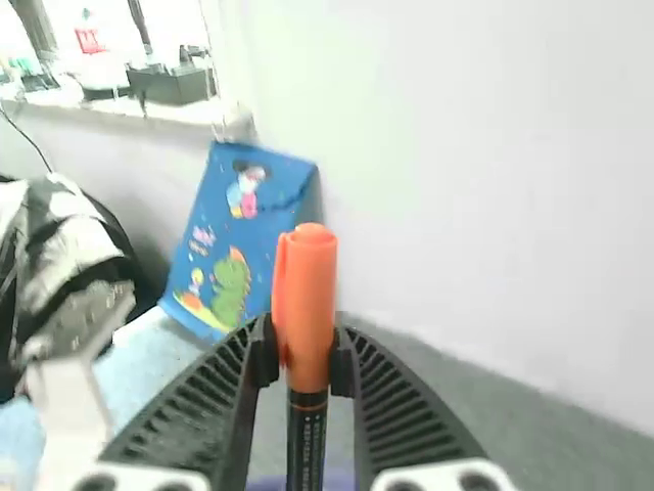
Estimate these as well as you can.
Question: which one closer to camera, the spot at [260, 352] or the blue cartoon bag at [240, 246]? Reply in plain English.
Answer: Between the spot at [260, 352] and the blue cartoon bag at [240, 246], the one closer to the camera is the spot at [260, 352].

Question: How far does the spot at [412, 247] lie from the point of view of this shot? A rough figure will do. Reply in plain English.
Answer: Along the camera's viewing axis, the spot at [412, 247] is 0.55 m out.

Question: I need to know if the orange marker at [305, 297] is closer than 0.079 m to the camera. True or false?
Answer: false

Question: Of the spot at [249, 82] and the spot at [376, 418], which lies nearer to the camera? Reply in plain English.
Answer: Looking at the spot at [249, 82] and the spot at [376, 418], the camera sits closer to the spot at [376, 418].

Question: Is it the case that the spot at [180, 82] lies farther from the camera than the spot at [166, 14]? True or false?
Answer: false

Question: Depth estimate for the spot at [449, 123], please. A rough figure will do. Reply in plain English.
Answer: The z-distance from the camera to the spot at [449, 123] is 0.45 m.

